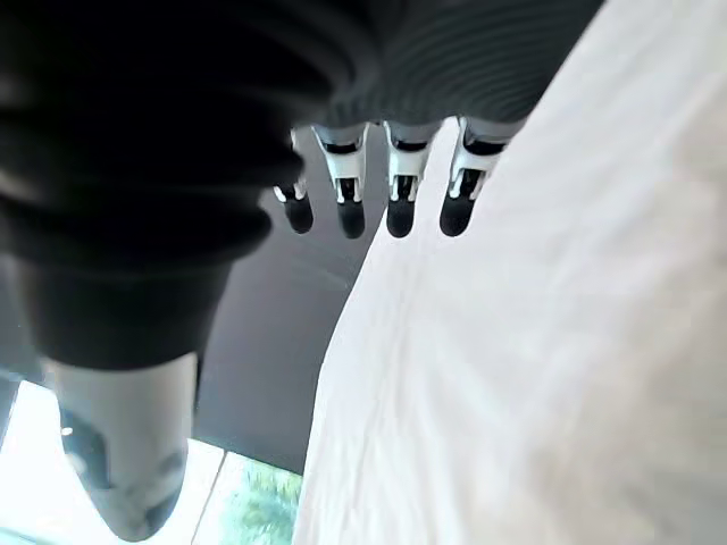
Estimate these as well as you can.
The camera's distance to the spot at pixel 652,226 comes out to 17.4 centimetres.
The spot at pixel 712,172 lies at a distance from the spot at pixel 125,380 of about 22.4 centimetres.
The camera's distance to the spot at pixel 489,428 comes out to 23.0 centimetres.
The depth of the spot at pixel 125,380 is 6.0 centimetres.
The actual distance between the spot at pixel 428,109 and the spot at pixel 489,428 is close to 20.9 centimetres.
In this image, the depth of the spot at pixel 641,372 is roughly 15.7 centimetres.
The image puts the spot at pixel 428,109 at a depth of 8.4 centimetres.
